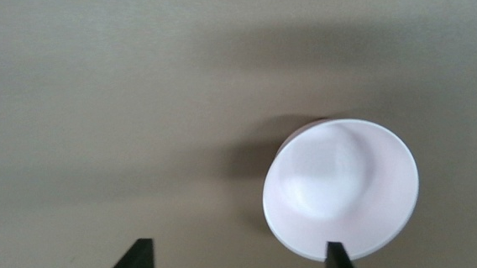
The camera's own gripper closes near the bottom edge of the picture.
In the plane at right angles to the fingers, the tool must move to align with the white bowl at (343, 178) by 81 mm right and 19 mm up.
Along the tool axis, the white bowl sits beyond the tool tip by 117 mm.
